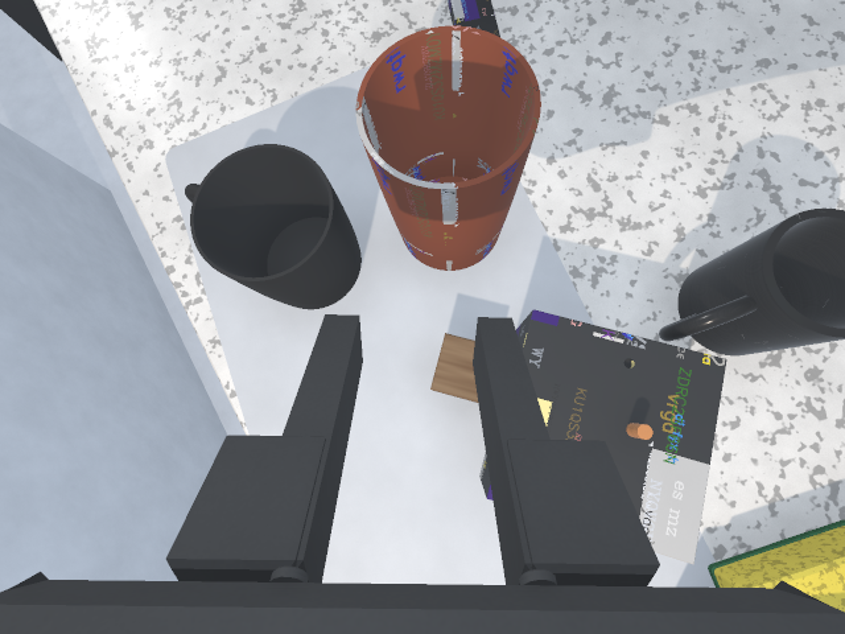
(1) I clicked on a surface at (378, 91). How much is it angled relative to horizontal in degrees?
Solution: 90 deg.
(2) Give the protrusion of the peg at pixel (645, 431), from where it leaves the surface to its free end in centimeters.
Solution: 1.4 cm.
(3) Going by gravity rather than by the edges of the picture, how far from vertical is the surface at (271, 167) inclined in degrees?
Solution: 0 deg.
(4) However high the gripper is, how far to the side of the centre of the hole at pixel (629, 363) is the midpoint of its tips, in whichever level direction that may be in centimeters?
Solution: 10.9 cm.
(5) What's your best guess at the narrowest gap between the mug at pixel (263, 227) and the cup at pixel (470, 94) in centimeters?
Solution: 2.7 cm.
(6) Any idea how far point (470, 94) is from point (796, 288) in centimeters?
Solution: 25.2 cm.
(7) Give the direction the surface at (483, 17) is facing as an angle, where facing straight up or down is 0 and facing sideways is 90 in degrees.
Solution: 0 deg.
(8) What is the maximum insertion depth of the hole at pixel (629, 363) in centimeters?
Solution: 0.4 cm.
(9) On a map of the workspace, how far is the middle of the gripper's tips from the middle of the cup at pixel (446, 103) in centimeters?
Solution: 12.1 cm.
